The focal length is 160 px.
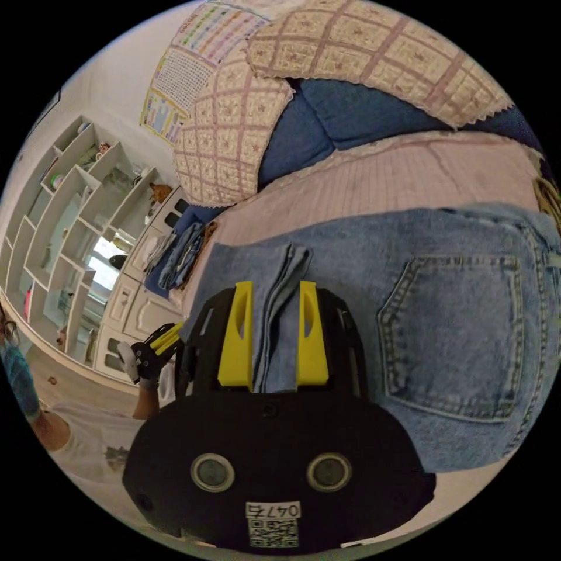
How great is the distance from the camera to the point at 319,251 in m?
0.270

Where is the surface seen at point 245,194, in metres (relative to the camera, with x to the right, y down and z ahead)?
(-0.175, -0.438, 0.724)

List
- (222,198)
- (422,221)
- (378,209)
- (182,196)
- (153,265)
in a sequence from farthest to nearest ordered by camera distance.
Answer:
(182,196)
(153,265)
(222,198)
(378,209)
(422,221)

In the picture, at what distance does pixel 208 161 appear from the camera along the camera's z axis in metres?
0.662

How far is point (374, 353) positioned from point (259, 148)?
712 millimetres

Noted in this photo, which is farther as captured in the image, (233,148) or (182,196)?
(182,196)

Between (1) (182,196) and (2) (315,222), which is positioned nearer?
(2) (315,222)

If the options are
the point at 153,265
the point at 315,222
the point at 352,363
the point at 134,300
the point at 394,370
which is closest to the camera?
the point at 352,363

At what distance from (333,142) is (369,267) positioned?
1.802 ft

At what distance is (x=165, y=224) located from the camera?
1.322 m

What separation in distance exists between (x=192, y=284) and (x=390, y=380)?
0.808 metres

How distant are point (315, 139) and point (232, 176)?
16.29 inches

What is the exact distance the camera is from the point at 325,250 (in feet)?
0.862

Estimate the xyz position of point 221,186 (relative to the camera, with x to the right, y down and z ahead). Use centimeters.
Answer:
(-31.4, -51.0, 74.2)

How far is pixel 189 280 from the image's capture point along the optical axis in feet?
2.604

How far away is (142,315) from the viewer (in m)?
1.228

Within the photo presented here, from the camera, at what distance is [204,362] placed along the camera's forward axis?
6.3 centimetres

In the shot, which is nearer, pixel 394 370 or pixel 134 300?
pixel 394 370

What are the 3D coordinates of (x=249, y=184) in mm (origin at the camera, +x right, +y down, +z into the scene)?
(-145, -450, 661)

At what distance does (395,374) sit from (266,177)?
0.765 metres

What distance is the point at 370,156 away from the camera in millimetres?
319

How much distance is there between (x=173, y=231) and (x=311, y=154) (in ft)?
3.698

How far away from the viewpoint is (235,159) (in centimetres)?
57.8
